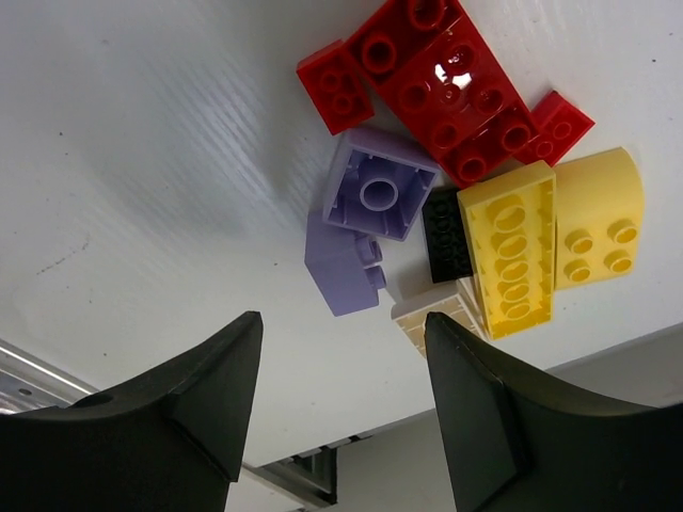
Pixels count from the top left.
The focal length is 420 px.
Which direction, left or right from the camera's perspective, does the red lego located at (331, 80) travel if someone pushes it directly away from the yellow brick located at (508, 210)?
a) right
b) left
b)
Which of the yellow brick located at (508, 210) or the red lego located at (331, 80) has the larger y coordinate if y increases downward in the image?
a) the red lego
b) the yellow brick
b)
If the yellow brick located at (508, 210) were moved halfway toward the pale purple lego located at (382, 175), would it then be right of the pale purple lego located at (382, 175) in the camera's view?
a) no
b) yes
b)
